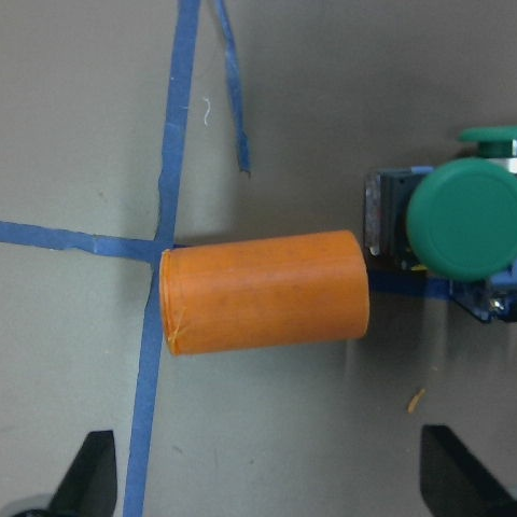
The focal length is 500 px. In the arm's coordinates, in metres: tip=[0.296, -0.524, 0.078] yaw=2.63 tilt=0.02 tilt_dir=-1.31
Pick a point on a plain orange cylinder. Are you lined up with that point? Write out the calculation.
Plain orange cylinder: pixel (265, 292)
Going straight down, the gripper lands at: (254, 362)
Gap right in the image ~ 0.003 m
Gap up in the image ~ 0.041 m
Image right, in the arm's axes = (cos(yaw), sin(yaw)) = (cos(2.63), sin(2.63)) = (-0.872, 0.490)
Image up, in the arm's axes = (-sin(yaw), cos(yaw)) = (-0.490, -0.872)
Move = gap right * image right + gap up * image up = 0.003 * (-0.872, 0.490) + 0.041 * (-0.490, -0.872) = (-0.023, -0.034) m
Goal = tip + move = (0.296, -0.524) + (-0.023, -0.034) = (0.273, -0.558) m
Length of the move = sqrt((-0.023)**2 + (-0.034)**2) = 0.041 m
Lined up (within 0.02 m)? 0.041 >= 0.02, so no
